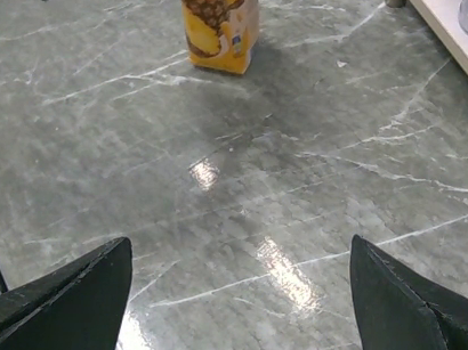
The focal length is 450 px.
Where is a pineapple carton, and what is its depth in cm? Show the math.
Location: (220, 18)
Edges: (184, 17), (258, 15)
Span in the image = √((258 − 184)² + (17 − 15)²) = 74 px
Real span ≈ 7.7 cm
Depth = focal length × real span / span in the image = 450 × 7.7 / 74 = 46.8 cm
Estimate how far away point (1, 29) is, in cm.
61.2
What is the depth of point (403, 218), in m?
0.41
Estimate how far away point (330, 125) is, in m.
0.46
